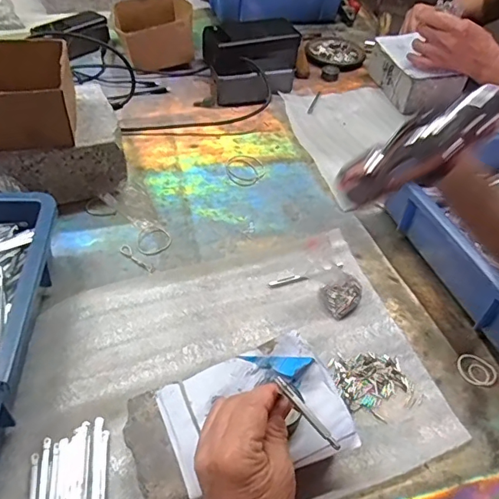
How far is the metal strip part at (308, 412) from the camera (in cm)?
31.3
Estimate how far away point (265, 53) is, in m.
0.744
